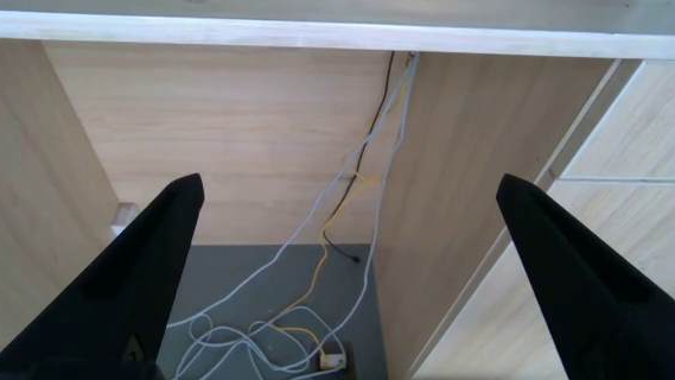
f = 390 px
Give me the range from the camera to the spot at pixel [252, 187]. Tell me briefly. Around 1.065 metres.
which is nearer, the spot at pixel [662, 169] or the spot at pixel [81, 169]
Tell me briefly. I'd say the spot at pixel [662, 169].
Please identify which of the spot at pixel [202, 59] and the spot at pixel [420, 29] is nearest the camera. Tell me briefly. The spot at pixel [420, 29], I think.
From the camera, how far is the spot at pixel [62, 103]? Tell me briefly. About 0.822 metres from the camera.
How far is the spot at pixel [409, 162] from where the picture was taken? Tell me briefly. Looks like 0.857 metres.
